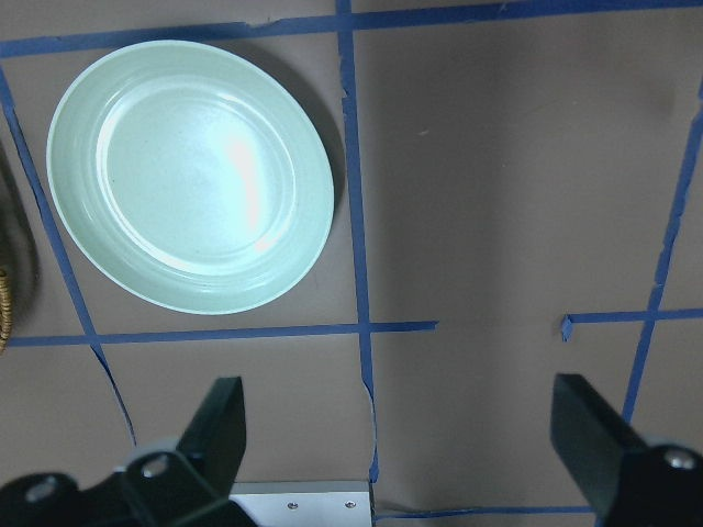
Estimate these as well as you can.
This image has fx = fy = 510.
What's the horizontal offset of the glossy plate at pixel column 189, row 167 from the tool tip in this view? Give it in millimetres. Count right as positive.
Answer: -137
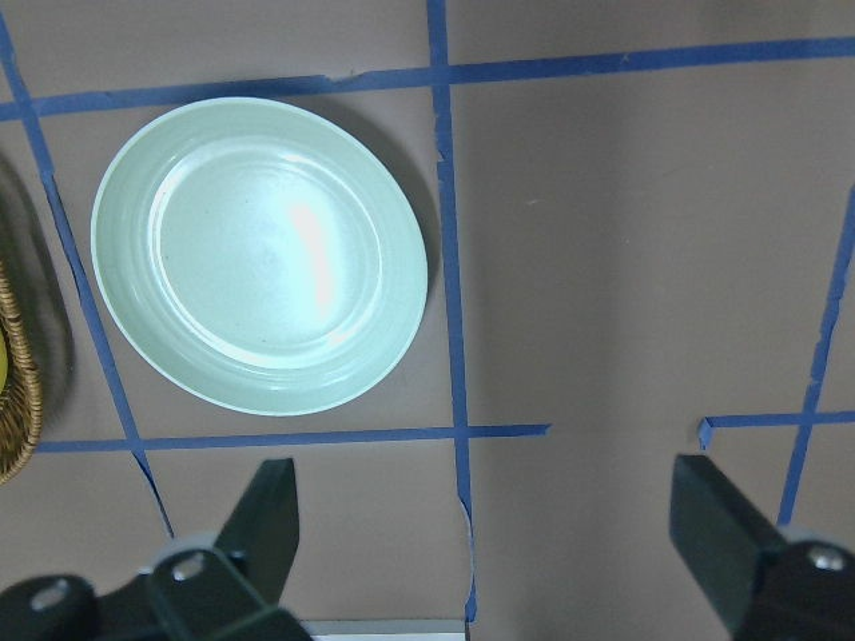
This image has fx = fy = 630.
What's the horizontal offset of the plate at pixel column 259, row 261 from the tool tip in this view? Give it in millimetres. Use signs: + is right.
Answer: -125
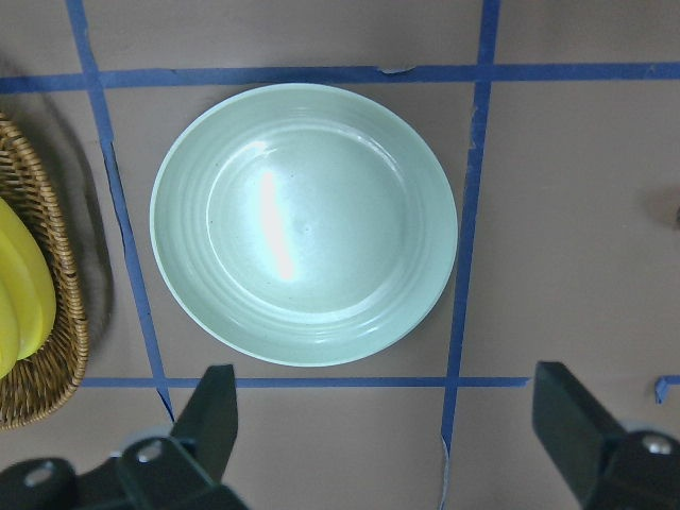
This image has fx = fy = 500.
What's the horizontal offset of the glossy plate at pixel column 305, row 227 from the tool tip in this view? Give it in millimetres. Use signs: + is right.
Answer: -44
